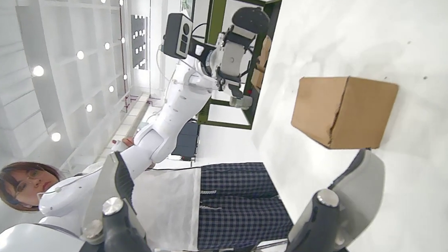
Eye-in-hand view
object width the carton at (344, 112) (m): 0.085
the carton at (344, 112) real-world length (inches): 4.9
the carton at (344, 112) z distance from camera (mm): 217
